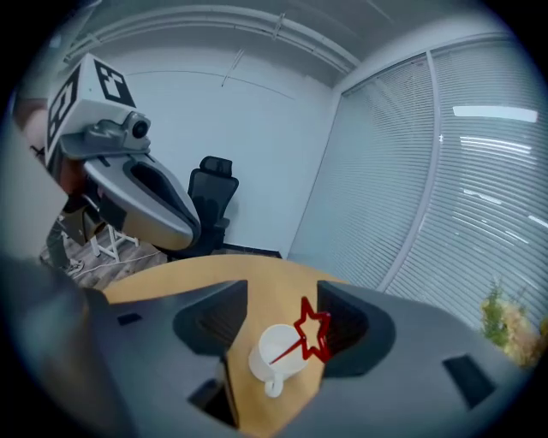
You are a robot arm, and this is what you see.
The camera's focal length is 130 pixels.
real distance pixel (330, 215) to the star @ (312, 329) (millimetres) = 951
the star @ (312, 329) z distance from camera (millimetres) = 255
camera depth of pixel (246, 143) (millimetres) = 1305
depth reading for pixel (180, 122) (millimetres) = 1052
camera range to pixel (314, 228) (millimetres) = 1246
